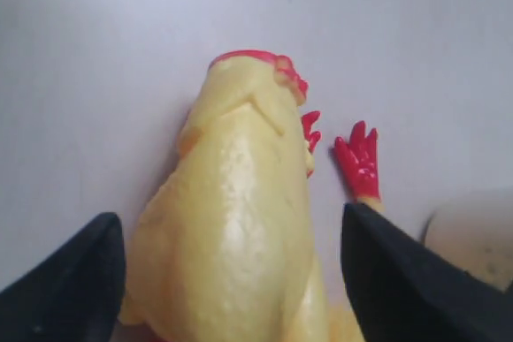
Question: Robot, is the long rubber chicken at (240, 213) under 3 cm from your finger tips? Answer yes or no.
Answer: yes

